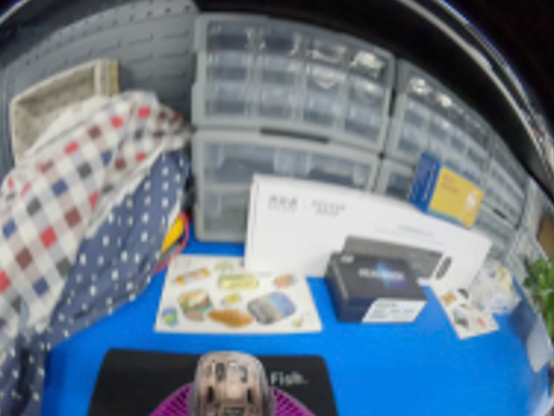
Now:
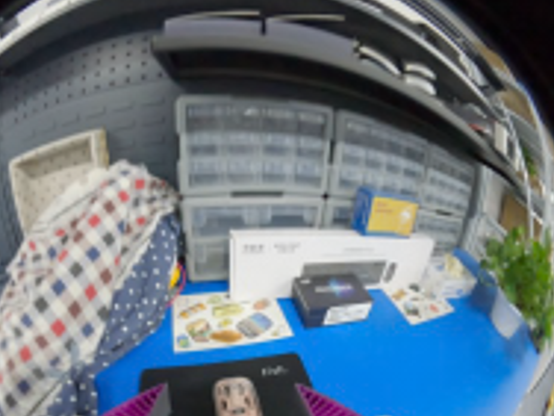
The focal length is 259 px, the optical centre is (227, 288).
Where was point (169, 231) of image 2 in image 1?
[174, 171]
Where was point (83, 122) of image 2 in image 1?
[95, 56]
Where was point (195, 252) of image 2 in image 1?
[207, 202]
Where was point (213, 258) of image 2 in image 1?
[230, 212]
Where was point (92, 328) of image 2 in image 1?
[48, 286]
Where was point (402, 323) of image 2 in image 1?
[450, 333]
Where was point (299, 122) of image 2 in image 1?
[352, 60]
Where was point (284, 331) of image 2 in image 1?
[310, 322]
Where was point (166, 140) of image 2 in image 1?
[187, 72]
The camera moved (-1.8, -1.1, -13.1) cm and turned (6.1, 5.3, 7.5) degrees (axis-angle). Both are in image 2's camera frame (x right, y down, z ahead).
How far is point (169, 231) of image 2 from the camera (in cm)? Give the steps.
In image 1: (174, 171)
Lens distortion: too large to triangulate
Estimated depth ≈ 48.1 cm
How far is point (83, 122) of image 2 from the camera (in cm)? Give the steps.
In image 1: (95, 56)
Lens distortion: too large to triangulate
Estimated depth ≈ 44.8 cm
